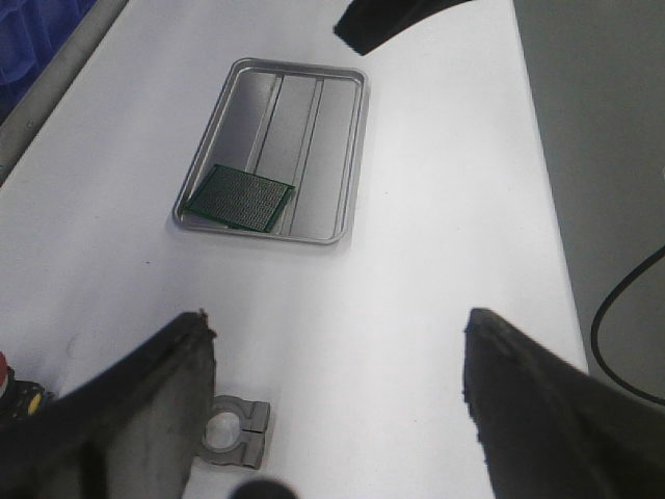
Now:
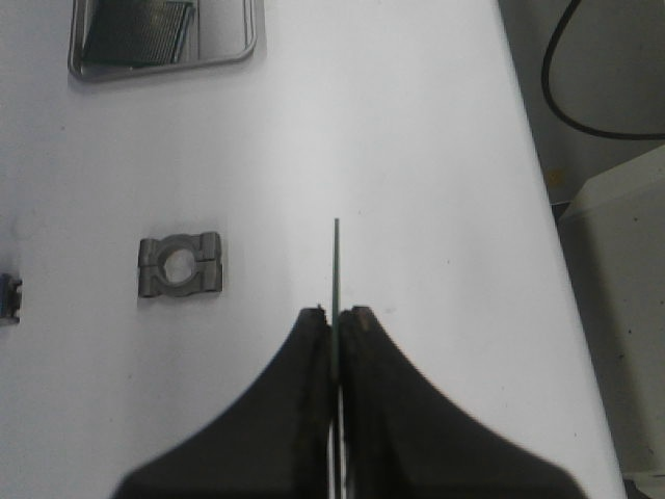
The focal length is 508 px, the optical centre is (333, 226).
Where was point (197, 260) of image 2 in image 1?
[243, 429]
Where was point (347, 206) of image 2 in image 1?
[403, 410]
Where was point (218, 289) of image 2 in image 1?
[257, 466]
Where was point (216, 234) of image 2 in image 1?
[269, 405]
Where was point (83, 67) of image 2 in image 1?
[184, 214]
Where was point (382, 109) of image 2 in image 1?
[449, 322]
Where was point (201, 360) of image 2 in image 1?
out of view
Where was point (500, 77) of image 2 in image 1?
[562, 321]
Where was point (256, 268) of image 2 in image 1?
[299, 453]
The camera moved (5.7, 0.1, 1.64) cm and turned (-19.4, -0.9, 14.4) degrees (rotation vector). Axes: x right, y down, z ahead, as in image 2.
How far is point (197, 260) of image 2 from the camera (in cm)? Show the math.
In image 1: (243, 429)
Lens distortion: small
Corrected for the turn = (243, 429) rotated by (19.4, 0.9, -14.4) degrees = (286, 262)
Shift in x = 286 − 197 = 89 px
Pixels from centre = 286 − 333 = -47 px
Depth = (focal length × move right − pixels from centre × move ahead) / shift = (508 × 5.7 − (-47) × 1.64) / 89 = (2895.6 − (-77.08)) / 89 = 2972.68 / 89 = 33.4 cm
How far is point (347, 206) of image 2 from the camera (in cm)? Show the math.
In image 1: (403, 410)
Lens distortion: small
Corrected for the turn = (403, 410) rotated by (19.4, 0.9, -14.4) degrees = (428, 210)
Shift in x = 428 − 347 = 81 px
Pixels from centre = 428 − 333 = 95 px
Depth = (focal length × move right − pixels from centre × move ahead) / shift = (508 × 5.7 − 95 × 1.64) / 81 = (2895.6 − 155.8) / 81 = 2739.8 / 81 = 33.8 cm
